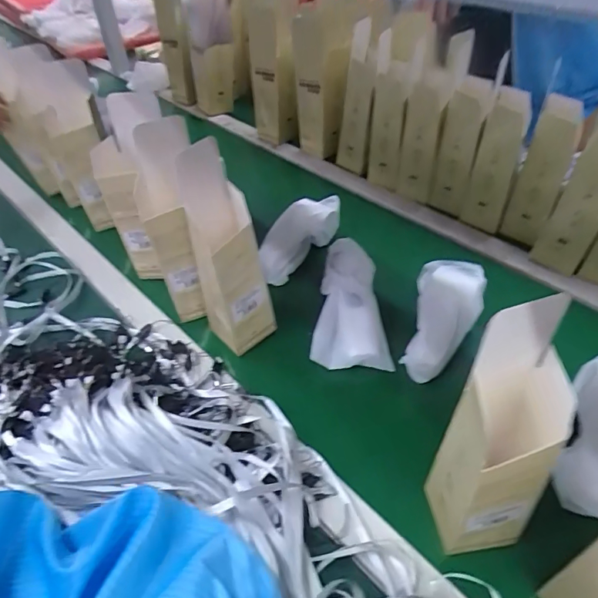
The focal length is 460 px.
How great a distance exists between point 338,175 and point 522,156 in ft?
1.229

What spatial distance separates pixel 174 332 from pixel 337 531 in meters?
0.309

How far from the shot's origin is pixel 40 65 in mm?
758

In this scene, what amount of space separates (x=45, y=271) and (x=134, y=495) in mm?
471

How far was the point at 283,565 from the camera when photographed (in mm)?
366

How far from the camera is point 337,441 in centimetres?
56.8

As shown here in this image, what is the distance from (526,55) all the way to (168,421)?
0.887m

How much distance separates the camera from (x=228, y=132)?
1.086 metres

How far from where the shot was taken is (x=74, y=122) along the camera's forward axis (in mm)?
718

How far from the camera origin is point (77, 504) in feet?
1.261

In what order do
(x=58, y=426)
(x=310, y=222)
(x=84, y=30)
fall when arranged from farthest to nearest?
(x=84, y=30), (x=310, y=222), (x=58, y=426)

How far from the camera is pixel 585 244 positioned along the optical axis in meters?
0.633

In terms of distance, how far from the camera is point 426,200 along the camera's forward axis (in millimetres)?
806

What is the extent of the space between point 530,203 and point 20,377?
70.6 centimetres

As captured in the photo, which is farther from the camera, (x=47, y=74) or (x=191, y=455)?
(x=47, y=74)

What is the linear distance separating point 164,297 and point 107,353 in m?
0.269

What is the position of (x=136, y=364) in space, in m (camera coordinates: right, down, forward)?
(-0.187, 0.075, 0.527)

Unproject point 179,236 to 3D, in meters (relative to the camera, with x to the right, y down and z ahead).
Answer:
(-0.137, -0.071, 0.527)

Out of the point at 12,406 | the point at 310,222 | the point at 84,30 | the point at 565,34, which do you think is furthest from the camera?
the point at 84,30

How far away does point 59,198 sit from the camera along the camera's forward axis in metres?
0.850

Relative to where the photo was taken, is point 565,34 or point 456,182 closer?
point 456,182

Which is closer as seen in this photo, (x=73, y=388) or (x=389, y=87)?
(x=73, y=388)

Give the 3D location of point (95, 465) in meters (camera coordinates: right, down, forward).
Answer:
(-0.174, 0.142, 0.395)
